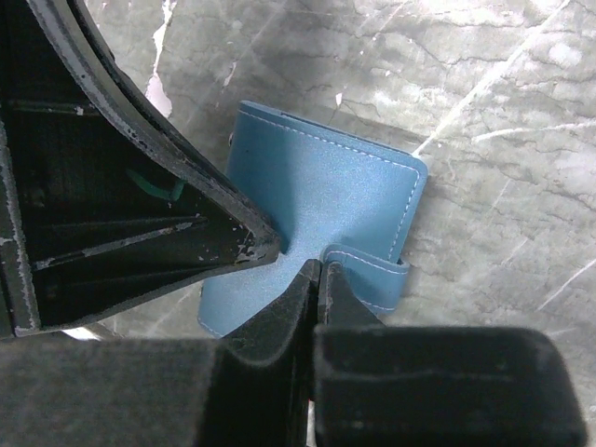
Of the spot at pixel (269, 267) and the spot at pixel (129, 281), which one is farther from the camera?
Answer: The spot at pixel (269, 267).
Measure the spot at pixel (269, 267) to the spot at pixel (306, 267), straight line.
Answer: 0.037 m.
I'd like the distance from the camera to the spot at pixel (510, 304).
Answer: 0.153 m.
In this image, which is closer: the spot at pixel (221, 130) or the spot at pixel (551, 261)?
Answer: The spot at pixel (551, 261).
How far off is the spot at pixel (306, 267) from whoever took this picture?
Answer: 0.137 m.
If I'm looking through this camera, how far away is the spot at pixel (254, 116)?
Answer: 0.155 m.
